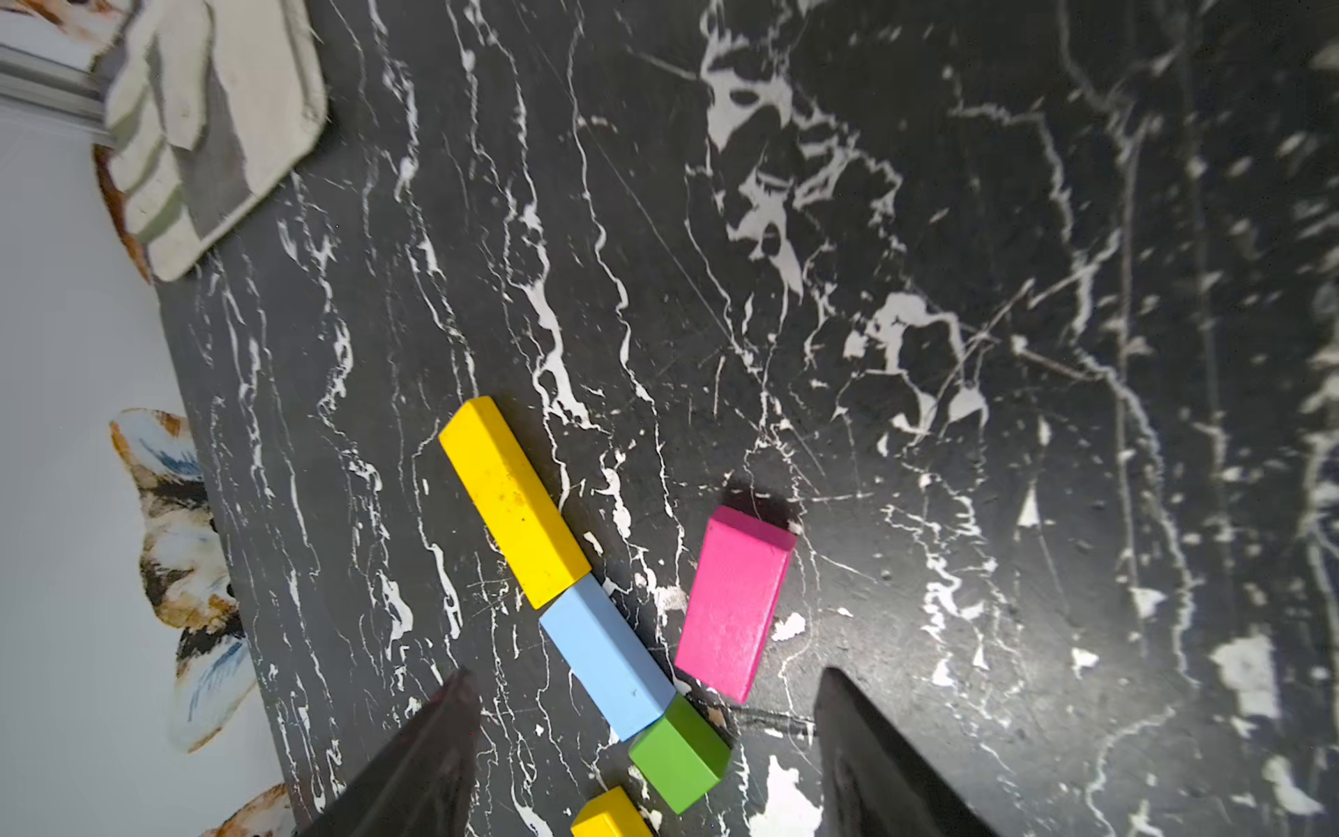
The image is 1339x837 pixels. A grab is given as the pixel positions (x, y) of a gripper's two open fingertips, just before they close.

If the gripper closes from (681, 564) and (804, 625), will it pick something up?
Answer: Yes

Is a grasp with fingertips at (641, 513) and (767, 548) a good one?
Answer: No

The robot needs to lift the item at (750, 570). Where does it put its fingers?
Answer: [[678, 562], [808, 628]]

